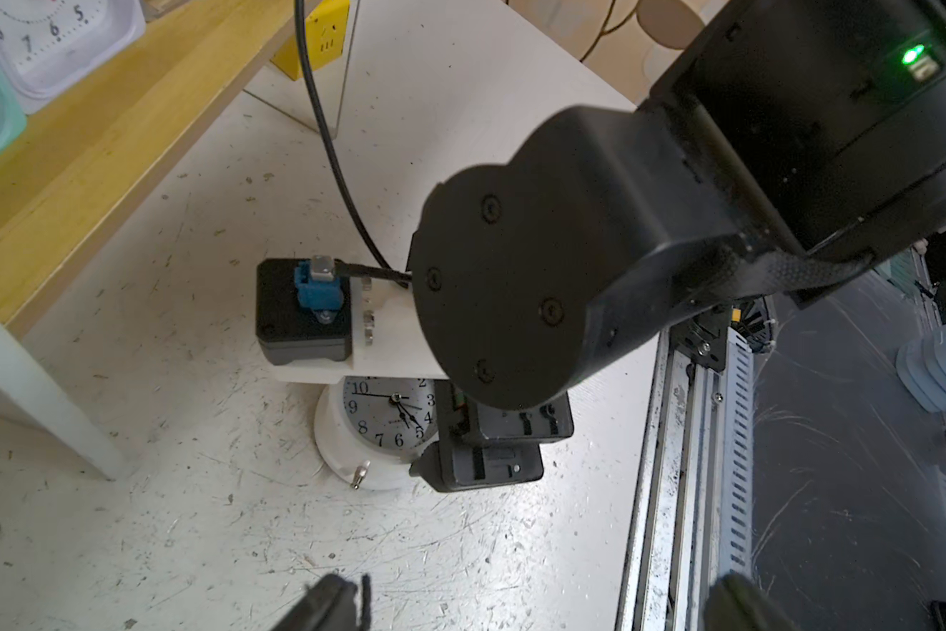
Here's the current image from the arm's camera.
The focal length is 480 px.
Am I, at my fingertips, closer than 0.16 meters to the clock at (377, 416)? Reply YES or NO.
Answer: NO.
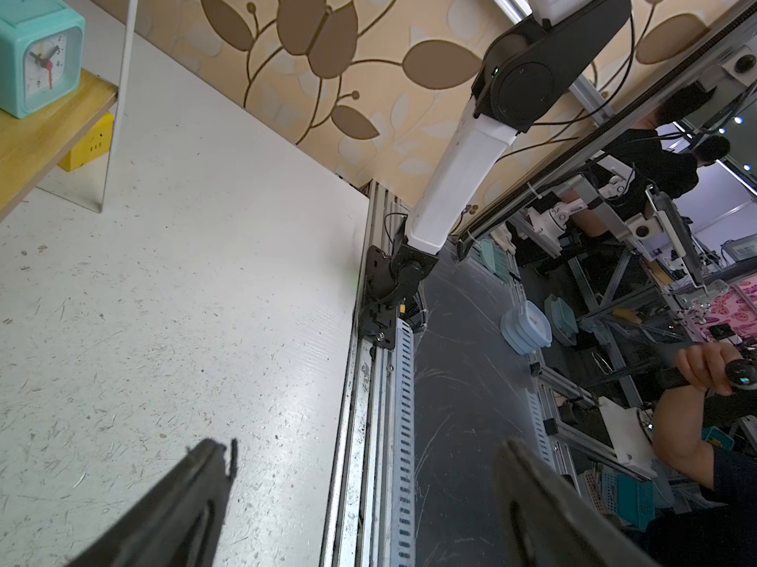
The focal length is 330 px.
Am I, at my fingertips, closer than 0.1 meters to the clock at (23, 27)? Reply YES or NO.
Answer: NO.
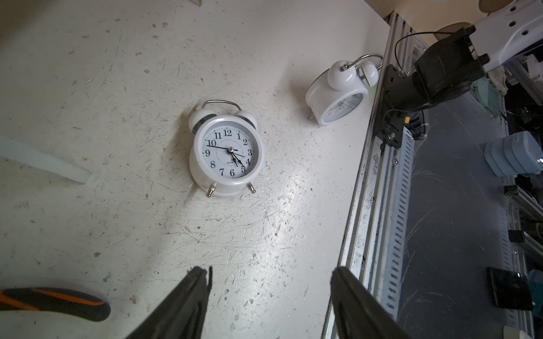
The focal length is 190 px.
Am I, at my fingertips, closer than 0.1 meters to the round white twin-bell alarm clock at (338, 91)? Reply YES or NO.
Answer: NO.
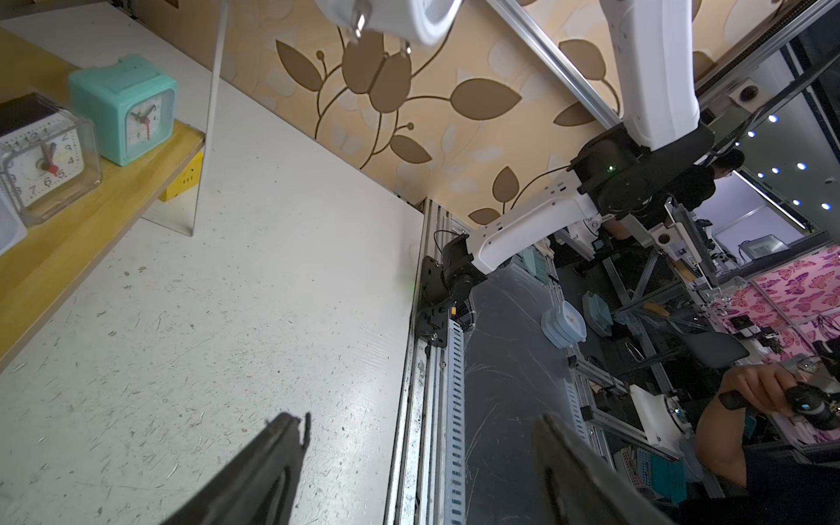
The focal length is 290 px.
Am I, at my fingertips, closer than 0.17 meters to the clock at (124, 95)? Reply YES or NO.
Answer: NO.
